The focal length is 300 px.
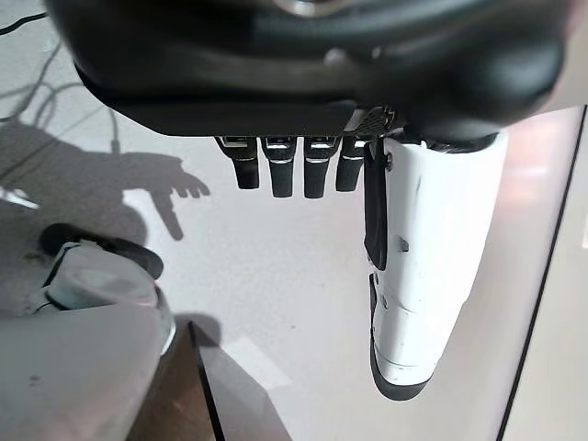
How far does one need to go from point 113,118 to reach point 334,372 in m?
0.81

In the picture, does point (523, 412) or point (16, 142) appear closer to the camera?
point (16, 142)

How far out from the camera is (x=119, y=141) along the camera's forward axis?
0.55 meters

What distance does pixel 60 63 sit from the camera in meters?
0.50

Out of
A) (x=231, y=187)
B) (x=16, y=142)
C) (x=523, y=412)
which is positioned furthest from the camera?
(x=523, y=412)

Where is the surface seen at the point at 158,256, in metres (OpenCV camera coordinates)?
(-0.275, 0.080, 0.574)

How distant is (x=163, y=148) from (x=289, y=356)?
0.56 m

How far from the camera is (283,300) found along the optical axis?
29.12 inches

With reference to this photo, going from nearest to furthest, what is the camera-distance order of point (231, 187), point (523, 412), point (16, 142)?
1. point (16, 142)
2. point (231, 187)
3. point (523, 412)

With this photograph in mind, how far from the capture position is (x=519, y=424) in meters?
1.38

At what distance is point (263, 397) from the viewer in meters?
0.70

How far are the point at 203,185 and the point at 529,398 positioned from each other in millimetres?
1765

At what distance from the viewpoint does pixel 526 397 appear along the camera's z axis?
1400 mm

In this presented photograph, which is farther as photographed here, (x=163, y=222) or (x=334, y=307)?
(x=334, y=307)

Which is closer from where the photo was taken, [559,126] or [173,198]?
[173,198]

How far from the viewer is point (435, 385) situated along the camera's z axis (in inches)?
46.28

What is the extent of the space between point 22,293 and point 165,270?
0.21 metres

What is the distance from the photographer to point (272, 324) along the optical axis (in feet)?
2.36

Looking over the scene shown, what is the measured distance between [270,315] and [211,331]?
0.471 feet

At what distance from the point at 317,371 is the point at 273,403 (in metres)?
0.14

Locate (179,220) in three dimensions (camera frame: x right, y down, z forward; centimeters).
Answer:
(-24.4, 1.1, 59.9)

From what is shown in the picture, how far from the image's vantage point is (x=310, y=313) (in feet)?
2.58

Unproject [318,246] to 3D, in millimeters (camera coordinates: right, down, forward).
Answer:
(46, 85, 811)
